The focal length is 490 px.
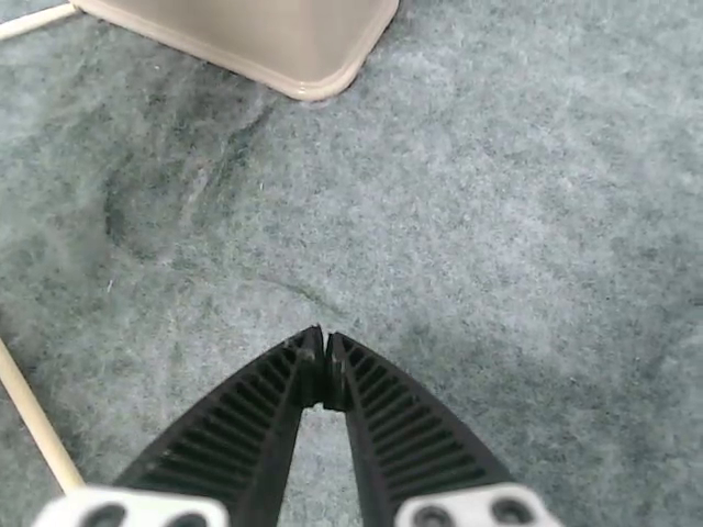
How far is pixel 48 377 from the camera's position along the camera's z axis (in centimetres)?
16.4

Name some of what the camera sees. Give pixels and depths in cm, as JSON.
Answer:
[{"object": "basket", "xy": [274, 38], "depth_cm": 17.5}]

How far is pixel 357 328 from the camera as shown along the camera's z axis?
165 mm

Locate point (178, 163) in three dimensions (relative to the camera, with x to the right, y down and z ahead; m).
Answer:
(-0.070, -0.039, 0.189)

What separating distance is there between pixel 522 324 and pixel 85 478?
14.6cm

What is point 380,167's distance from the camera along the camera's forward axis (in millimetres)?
185

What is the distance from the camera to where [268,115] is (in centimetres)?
19.5

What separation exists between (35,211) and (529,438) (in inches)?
7.48

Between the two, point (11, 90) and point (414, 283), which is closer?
point (414, 283)

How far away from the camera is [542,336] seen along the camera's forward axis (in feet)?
0.530

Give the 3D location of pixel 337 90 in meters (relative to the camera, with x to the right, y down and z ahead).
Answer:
(-0.010, -0.068, 0.195)

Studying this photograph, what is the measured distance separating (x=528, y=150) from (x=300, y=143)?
0.086 meters

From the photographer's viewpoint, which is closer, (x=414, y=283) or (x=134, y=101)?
(x=414, y=283)

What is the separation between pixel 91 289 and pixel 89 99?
0.270 ft

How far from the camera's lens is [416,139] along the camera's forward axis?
0.617ft

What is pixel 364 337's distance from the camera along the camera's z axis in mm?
164

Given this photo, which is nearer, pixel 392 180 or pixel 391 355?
pixel 391 355

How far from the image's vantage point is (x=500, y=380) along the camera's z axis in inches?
6.19
